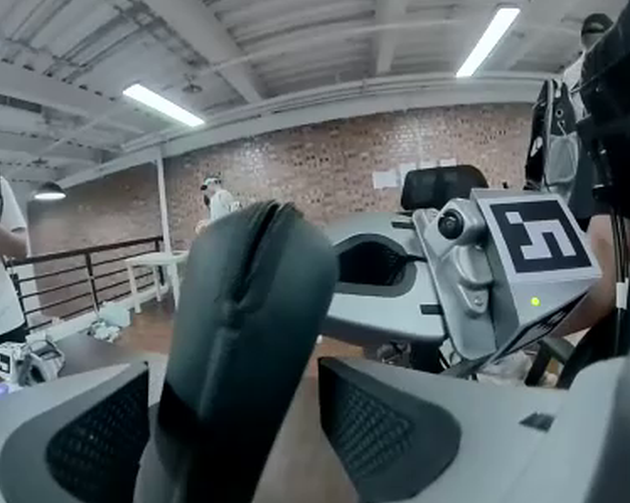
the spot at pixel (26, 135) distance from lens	208 centimeters
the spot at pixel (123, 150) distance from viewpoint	347 centimeters
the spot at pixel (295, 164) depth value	359 centimeters
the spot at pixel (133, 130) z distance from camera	282 centimeters
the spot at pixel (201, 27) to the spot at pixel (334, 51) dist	176 centimeters
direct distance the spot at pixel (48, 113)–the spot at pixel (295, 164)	360 centimeters
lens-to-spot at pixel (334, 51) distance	261 centimeters
